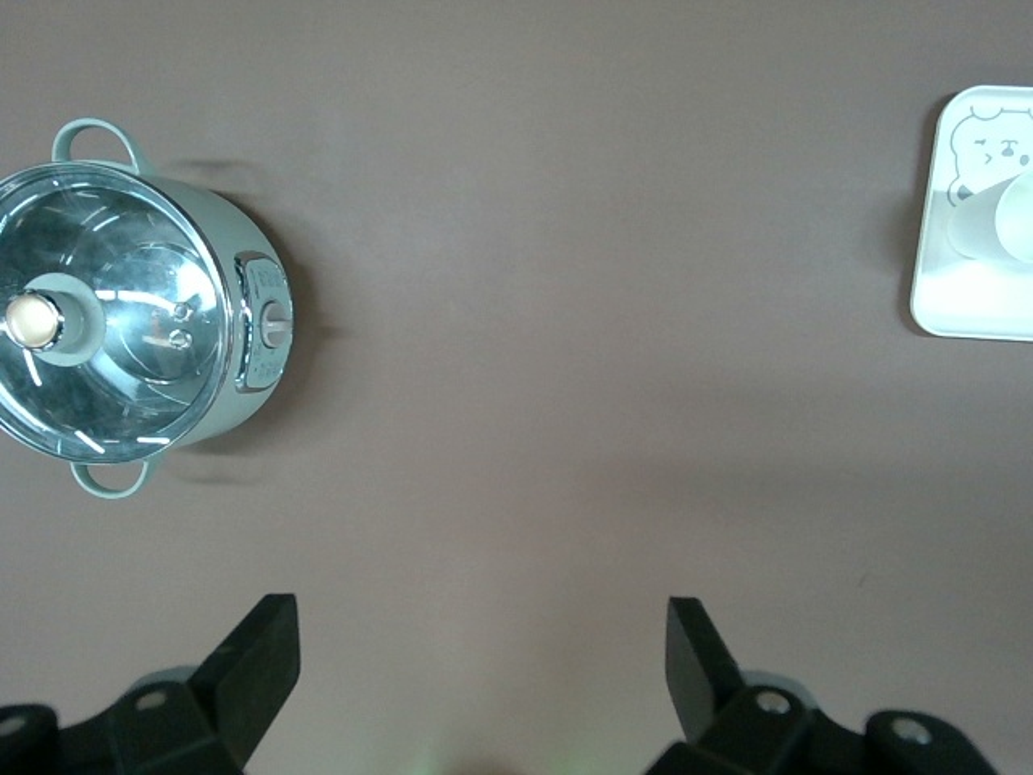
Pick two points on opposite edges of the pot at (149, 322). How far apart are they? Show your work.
Physical span ~ 26.2 cm
Edges: (23, 441), (205, 191)
Apparent span = sqrt((205 - 23)**2 + (441 - 191)**2) = 309 px
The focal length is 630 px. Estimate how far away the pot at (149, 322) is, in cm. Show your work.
Depth = focal length * physical span / apparent span = 630 * 26.2 / 309 = 53.4 cm
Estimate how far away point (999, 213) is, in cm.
48.6
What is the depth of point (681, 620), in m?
0.137
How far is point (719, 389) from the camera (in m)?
0.608
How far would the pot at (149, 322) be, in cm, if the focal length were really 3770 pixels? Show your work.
Depth = focal length * physical span / apparent span = 3770 * 26.2 / 309 = 319.7 cm
